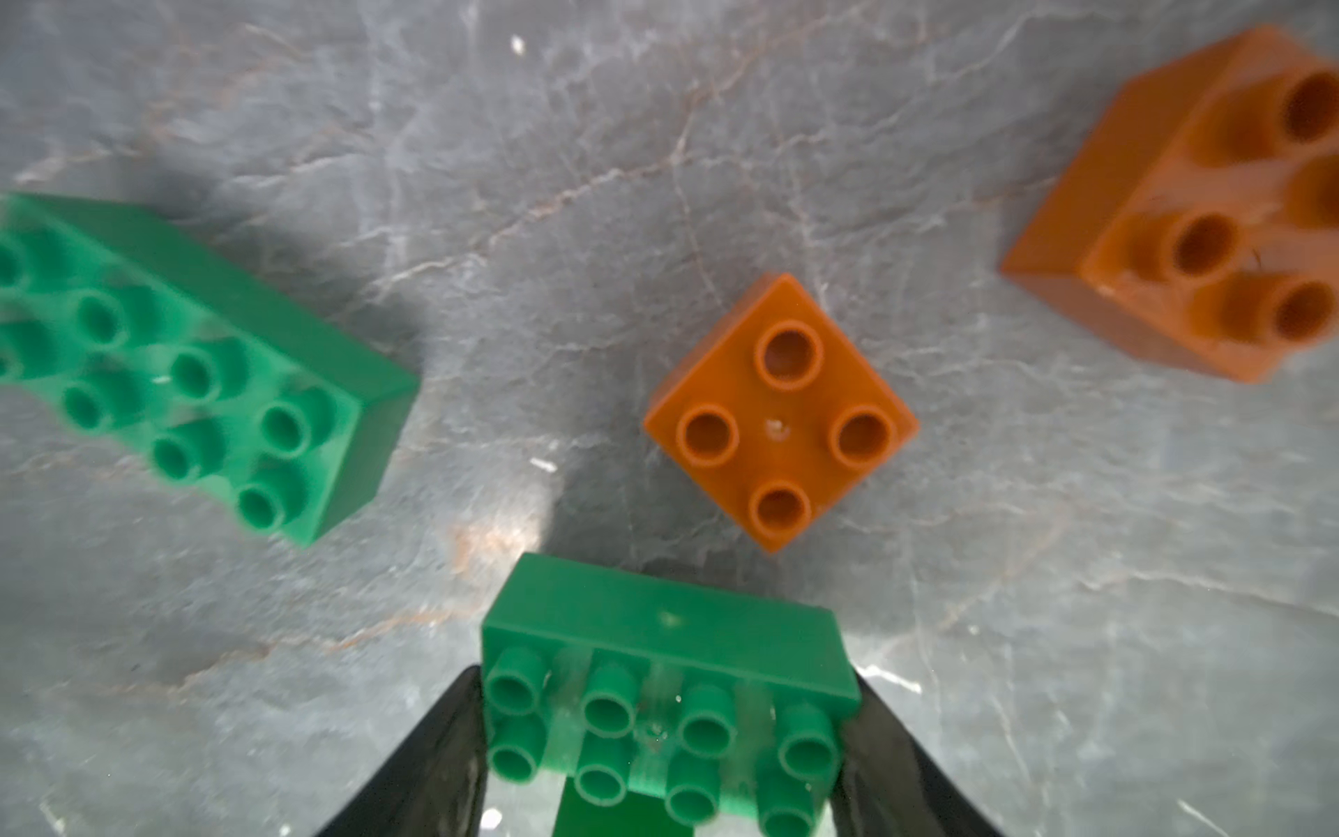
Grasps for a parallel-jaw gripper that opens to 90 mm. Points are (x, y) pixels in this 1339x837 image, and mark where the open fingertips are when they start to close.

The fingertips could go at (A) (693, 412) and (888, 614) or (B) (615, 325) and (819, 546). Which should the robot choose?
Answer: B

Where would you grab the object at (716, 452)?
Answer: [[660, 286], [861, 504]]

